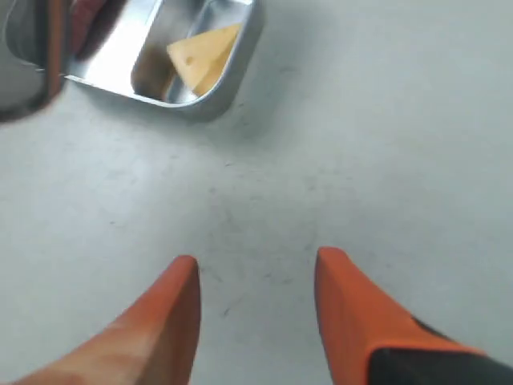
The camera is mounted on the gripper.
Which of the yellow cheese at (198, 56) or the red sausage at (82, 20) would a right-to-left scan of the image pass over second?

the red sausage

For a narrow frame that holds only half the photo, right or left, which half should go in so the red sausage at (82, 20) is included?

left

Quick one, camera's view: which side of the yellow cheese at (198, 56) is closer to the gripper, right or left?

right

